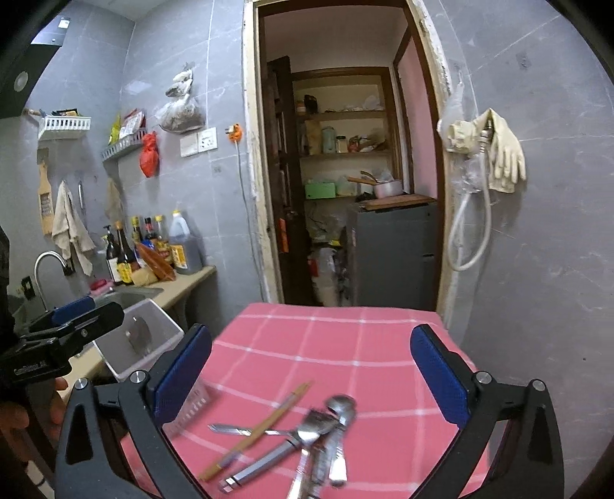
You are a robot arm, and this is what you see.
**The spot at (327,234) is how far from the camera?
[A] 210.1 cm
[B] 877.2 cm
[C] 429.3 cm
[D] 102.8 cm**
[A] 210.1 cm

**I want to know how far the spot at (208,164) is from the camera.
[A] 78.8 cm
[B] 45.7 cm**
[A] 78.8 cm

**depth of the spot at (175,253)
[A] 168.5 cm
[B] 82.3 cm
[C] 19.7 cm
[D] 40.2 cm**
[B] 82.3 cm

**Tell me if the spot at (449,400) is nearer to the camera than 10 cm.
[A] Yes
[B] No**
[A] Yes

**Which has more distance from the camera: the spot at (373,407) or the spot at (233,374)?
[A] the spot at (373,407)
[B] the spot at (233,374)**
[B] the spot at (233,374)

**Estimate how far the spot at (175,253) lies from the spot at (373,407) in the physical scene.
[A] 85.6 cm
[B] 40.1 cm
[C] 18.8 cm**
[A] 85.6 cm

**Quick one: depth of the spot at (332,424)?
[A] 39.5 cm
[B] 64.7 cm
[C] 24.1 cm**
[C] 24.1 cm

